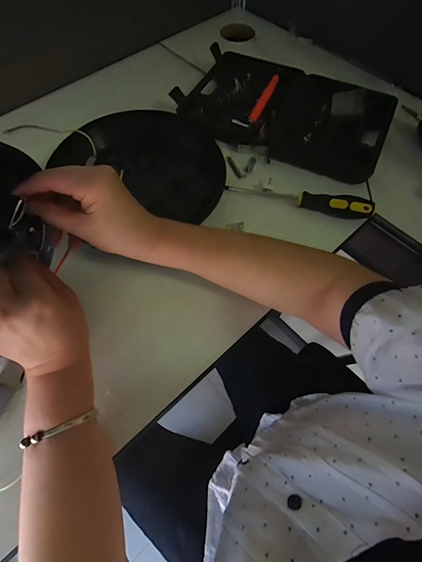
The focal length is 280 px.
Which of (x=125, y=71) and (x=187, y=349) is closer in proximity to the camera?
(x=187, y=349)

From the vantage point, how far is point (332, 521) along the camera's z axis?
20.4 cm

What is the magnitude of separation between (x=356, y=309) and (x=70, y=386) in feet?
0.90

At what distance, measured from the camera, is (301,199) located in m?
0.41

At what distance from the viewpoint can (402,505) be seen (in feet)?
0.59

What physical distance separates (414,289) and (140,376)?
0.965 feet

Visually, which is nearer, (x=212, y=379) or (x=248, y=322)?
(x=248, y=322)

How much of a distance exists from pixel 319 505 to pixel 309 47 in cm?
73.8

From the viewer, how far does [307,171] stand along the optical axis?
1.468ft

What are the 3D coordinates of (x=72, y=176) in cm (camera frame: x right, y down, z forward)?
(-11.1, -8.4, 22.4)

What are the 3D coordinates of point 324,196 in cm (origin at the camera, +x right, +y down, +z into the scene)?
(16.6, -12.4, 40.7)

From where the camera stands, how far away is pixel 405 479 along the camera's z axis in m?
0.18

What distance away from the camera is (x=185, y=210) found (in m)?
0.41

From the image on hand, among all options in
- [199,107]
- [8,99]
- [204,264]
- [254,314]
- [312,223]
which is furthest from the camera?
[8,99]

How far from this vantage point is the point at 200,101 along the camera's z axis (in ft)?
1.63

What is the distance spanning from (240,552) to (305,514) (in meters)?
0.06

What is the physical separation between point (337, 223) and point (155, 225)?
0.29 metres

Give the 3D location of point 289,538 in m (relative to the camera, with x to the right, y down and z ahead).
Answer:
(0.059, 0.193, 0.208)

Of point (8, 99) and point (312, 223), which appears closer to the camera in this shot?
point (312, 223)

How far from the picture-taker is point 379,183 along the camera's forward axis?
1.649 feet

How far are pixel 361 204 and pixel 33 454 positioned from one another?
1.529ft

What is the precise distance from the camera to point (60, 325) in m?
0.23

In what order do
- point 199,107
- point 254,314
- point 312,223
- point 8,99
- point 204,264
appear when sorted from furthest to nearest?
point 8,99
point 199,107
point 312,223
point 254,314
point 204,264
